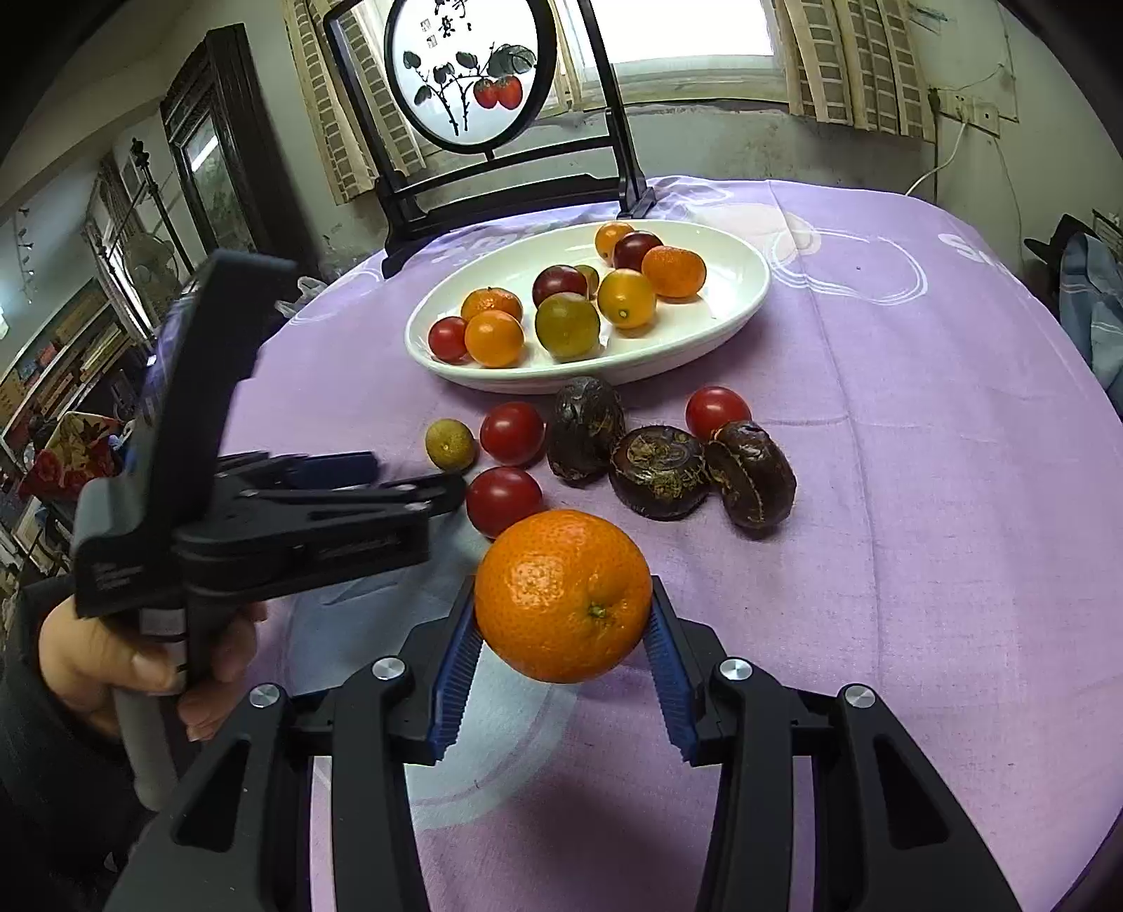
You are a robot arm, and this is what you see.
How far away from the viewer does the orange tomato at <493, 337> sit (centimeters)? The camera is separated from the orange tomato at <493, 337> by 24.3 cm.
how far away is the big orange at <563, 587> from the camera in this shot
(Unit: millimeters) The camera is separated from the big orange at <563, 587> by 95 mm.
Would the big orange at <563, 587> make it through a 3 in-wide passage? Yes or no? yes
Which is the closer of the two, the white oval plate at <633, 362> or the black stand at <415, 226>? Comparing how far the white oval plate at <633, 362> and the black stand at <415, 226> are from the camera, the nearer is the white oval plate.
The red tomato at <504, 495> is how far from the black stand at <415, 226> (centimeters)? The red tomato at <504, 495> lies at a distance from the black stand at <415, 226> of about 56.4 cm.
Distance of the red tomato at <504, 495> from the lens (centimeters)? In camera coordinates, the red tomato at <504, 495> has a depth of 17.1 cm.
